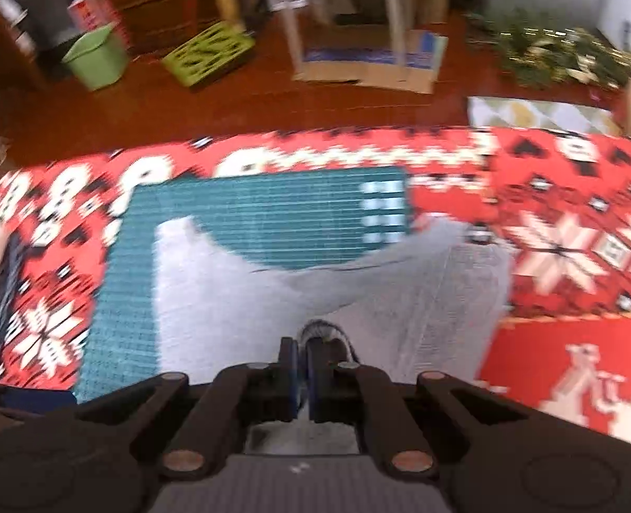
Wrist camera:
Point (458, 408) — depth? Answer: The camera is 0.070 m from point (458, 408).
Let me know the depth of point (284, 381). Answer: 0.093 m or so.
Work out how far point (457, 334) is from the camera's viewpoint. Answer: Point (457, 334) sits about 0.275 m away.
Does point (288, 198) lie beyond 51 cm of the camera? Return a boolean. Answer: false
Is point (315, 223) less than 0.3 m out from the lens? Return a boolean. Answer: false
